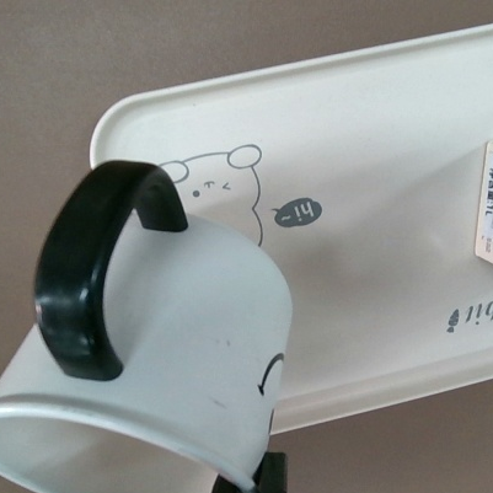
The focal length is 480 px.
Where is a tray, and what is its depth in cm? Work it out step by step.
Location: (343, 160)
Edges: (351, 51), (420, 396)
Size in the image = √((420 - 351)² + (396 - 51)²) = 352 px
Physical size ≈ 21.9 cm
Distance = focal length · physical size / size in the image = 480 · 21.9 / 352 = 29.9 cm
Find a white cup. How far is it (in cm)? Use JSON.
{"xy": [135, 396], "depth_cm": 11.0}
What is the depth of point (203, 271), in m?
0.138
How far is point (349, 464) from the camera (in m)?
0.352
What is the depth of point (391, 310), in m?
0.311
